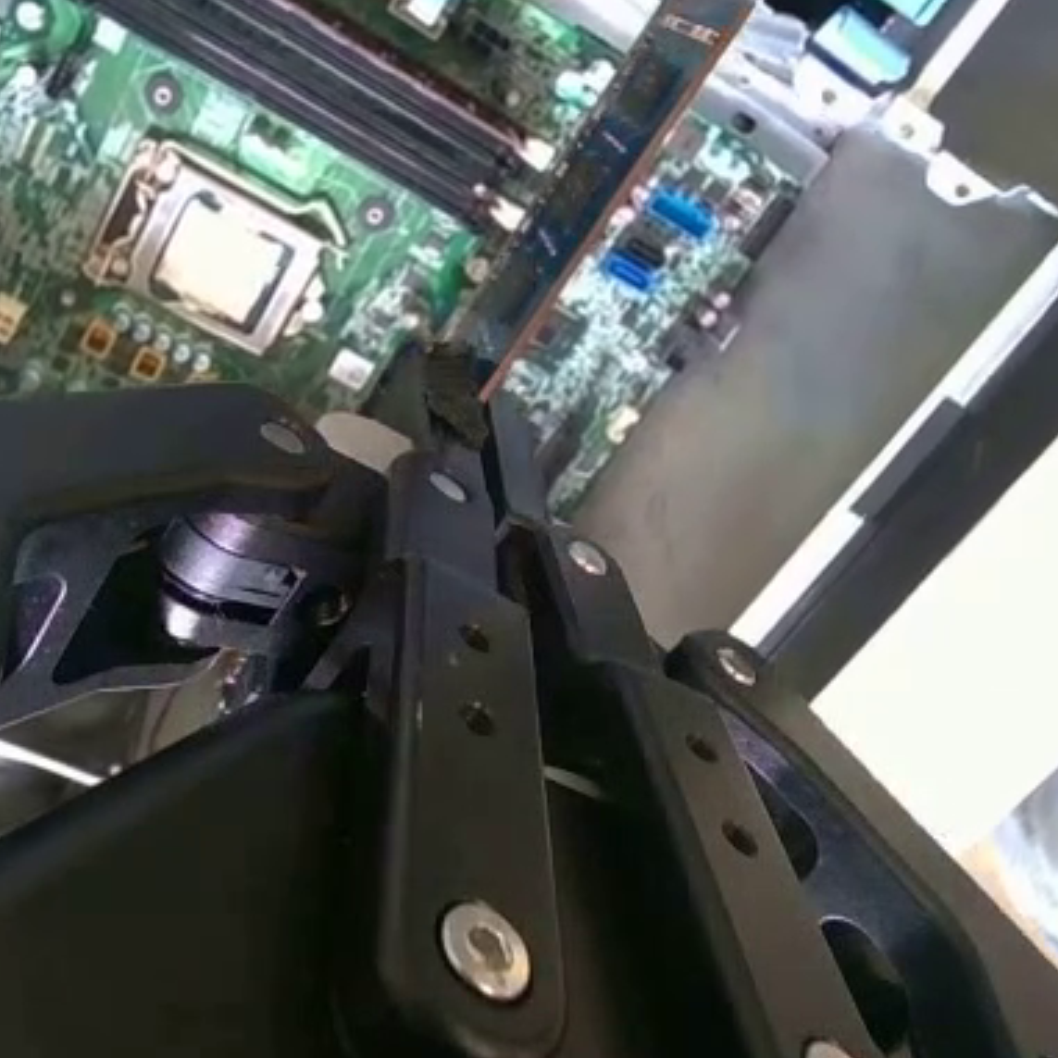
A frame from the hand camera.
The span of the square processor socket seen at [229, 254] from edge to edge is 0.056 metres.
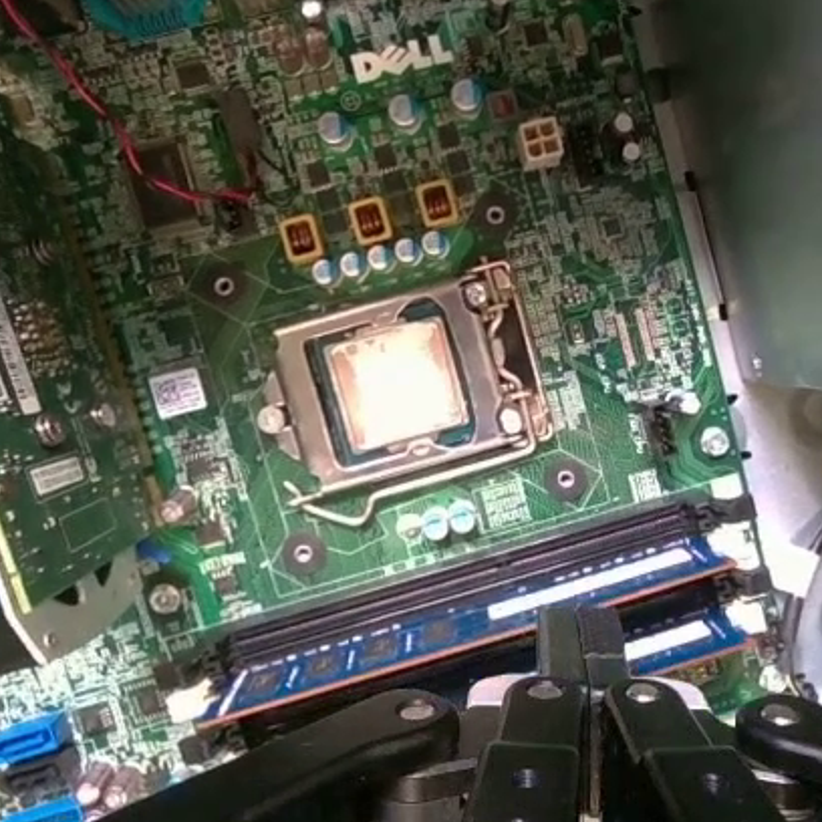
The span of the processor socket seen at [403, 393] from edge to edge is 0.051 metres.
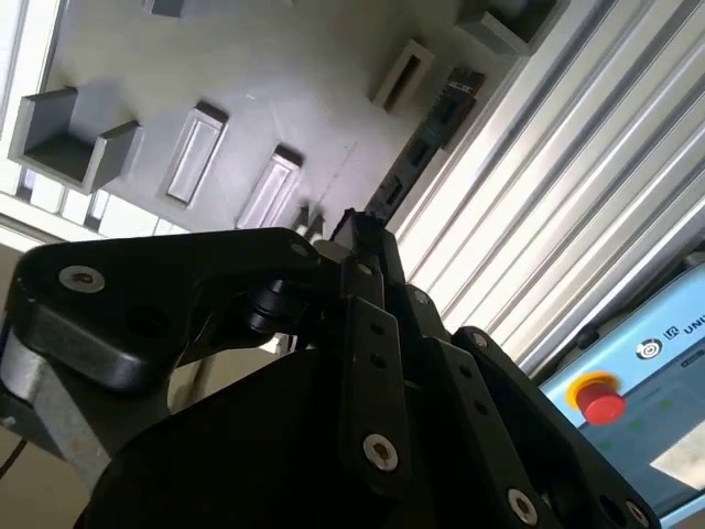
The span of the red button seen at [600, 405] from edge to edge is 0.026 metres.
